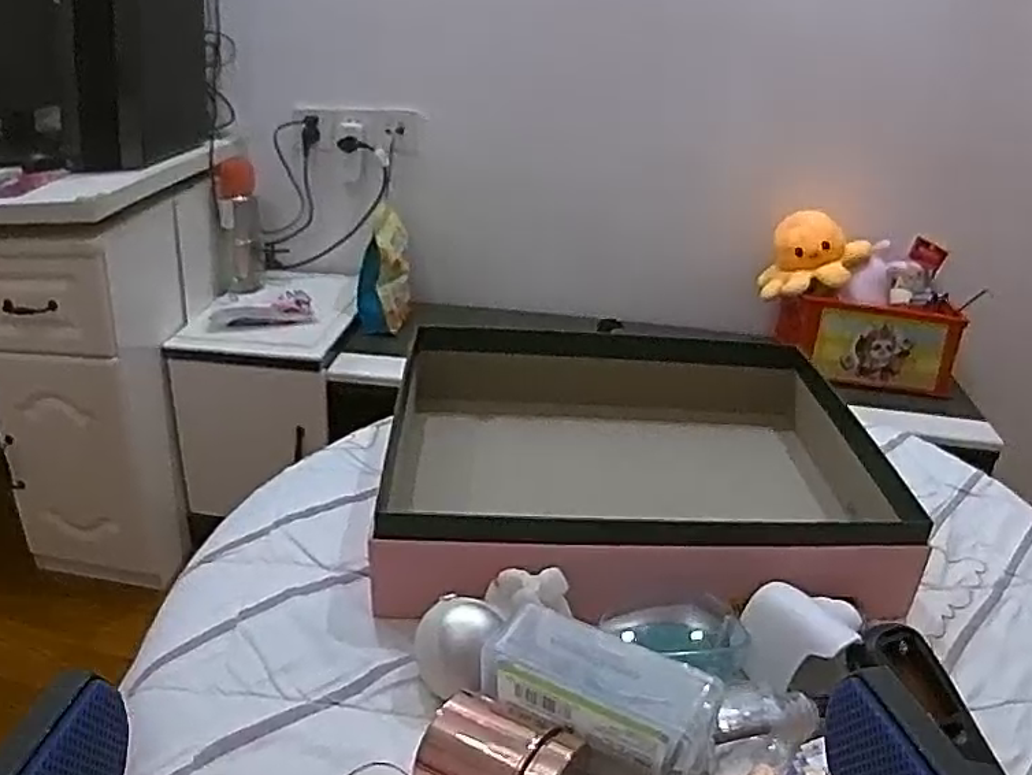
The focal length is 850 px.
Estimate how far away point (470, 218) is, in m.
1.61
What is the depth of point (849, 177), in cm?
145.0
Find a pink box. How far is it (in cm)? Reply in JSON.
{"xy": [643, 466], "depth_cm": 53.3}
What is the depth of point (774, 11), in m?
1.34
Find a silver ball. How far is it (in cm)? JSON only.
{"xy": [455, 633], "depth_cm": 34.2}
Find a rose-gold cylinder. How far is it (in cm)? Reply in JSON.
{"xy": [492, 763], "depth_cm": 27.9}
